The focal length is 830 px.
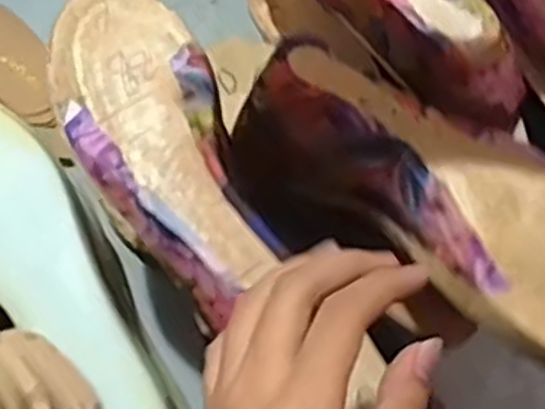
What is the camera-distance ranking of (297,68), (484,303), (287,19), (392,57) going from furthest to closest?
(287,19)
(392,57)
(297,68)
(484,303)

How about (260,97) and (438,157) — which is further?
(260,97)

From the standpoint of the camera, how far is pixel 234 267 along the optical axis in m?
0.384

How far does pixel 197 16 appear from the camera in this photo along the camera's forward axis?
0.665 m

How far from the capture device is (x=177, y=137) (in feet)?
1.318

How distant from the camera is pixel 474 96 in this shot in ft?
1.418

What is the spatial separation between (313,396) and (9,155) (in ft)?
0.867

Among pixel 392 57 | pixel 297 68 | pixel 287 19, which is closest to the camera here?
pixel 297 68

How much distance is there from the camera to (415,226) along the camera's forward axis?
39.9cm

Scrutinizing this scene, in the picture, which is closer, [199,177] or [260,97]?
[199,177]

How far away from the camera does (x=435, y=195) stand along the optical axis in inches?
15.33

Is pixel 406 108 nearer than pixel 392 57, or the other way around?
pixel 406 108

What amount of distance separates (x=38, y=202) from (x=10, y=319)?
0.062m

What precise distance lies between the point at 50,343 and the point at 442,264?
197 mm

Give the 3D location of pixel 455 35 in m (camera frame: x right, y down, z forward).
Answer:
(0.092, -0.084, 0.407)

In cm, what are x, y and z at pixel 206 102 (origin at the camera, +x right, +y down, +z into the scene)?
(-3.2, -5.0, 41.0)

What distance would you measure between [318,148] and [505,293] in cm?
12.2

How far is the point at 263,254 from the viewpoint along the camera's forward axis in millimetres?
387

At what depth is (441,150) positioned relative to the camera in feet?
1.310

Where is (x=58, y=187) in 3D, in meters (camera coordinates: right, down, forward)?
(-0.114, -0.009, 0.455)

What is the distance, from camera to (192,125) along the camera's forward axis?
0.404 m

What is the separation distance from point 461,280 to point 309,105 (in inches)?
4.49

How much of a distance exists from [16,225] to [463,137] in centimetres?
23.7
